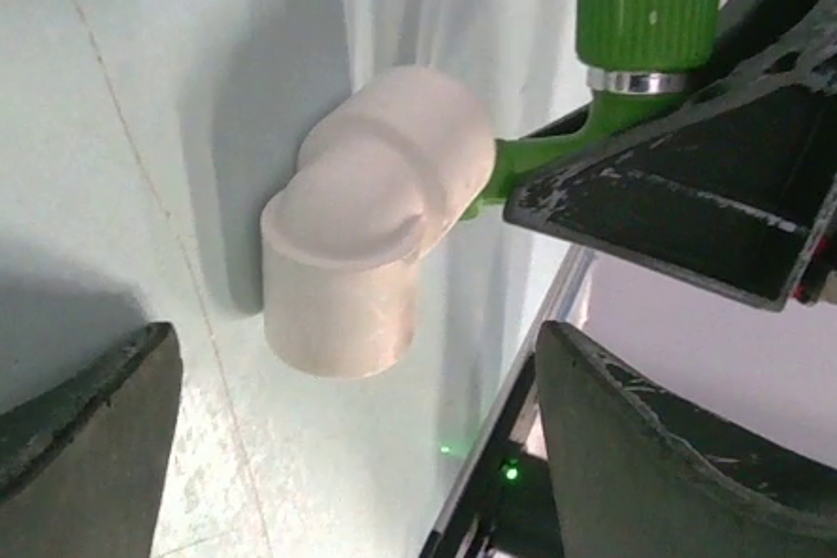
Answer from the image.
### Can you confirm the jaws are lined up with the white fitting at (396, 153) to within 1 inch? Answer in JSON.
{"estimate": true}

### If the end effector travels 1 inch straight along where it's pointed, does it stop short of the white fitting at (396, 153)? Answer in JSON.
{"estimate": true}

